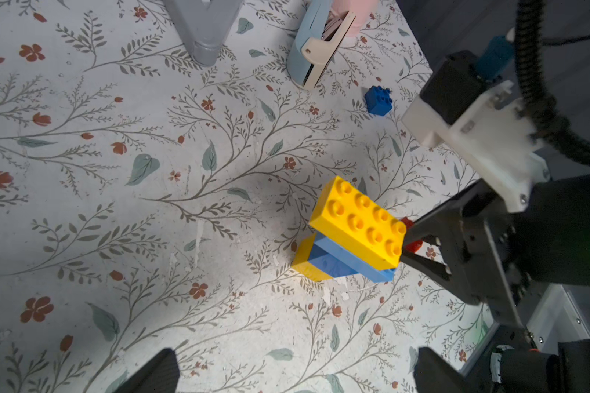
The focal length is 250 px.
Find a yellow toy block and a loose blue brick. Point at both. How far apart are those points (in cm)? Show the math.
Yellow toy block: pixel (355, 233), depth ≈ 15.8 cm
Loose blue brick: pixel (380, 100), depth ≈ 36.6 cm
Offset across the image ≈ 19.5 cm
Depth offset = 36.6 − 15.8 = 20.8 cm
Total distance = √(offset across the image² + depth offset²) = √(19.5² + 20.8²) = 28.5 cm
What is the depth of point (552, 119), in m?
0.13
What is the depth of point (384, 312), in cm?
29.5
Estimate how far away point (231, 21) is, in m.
0.29
